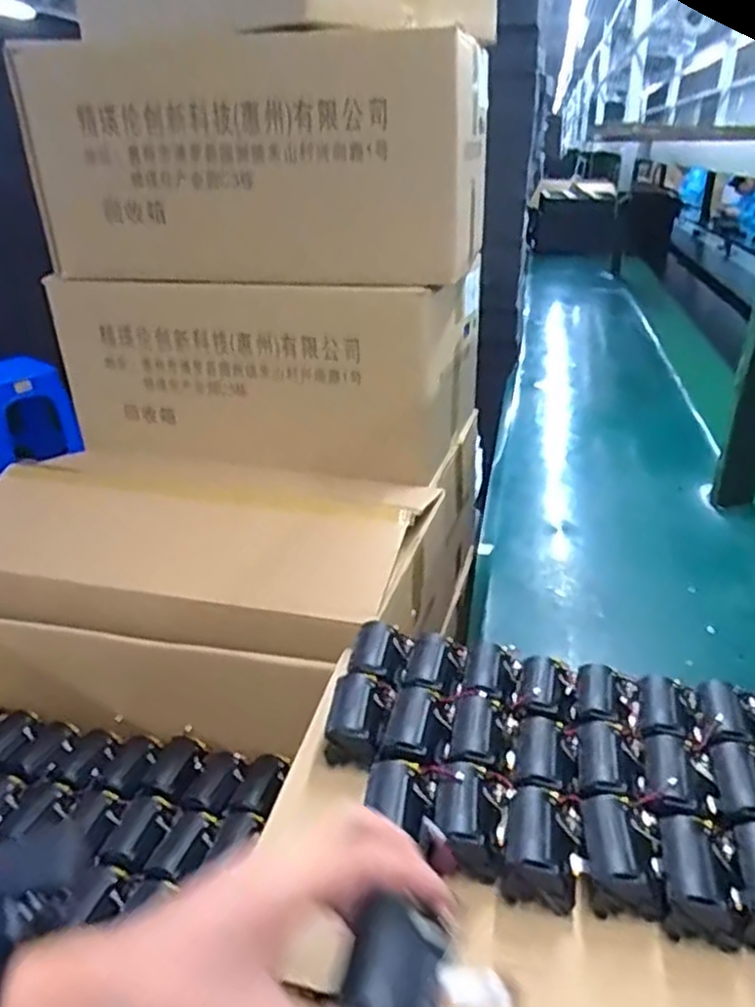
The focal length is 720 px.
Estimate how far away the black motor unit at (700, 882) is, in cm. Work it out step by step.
Edge pixels: (695, 817), (702, 939)
Real size: about 8.0 cm
Size in the image = sqrt((702 - 695)^2 + (939 - 817)^2) = 122 px
Depth = focal length * real size / size in the image = 720 * 8.0 / 122 = 47.2 cm
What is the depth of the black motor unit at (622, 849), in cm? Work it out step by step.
Edge pixels: (609, 794), (629, 914)
Real size: about 8.2 cm
Size in the image = sqrt((629 - 609)^2 + (914 - 794)^2) = 122 px
Depth = focal length * real size / size in the image = 720 * 8.2 / 122 = 48.4 cm
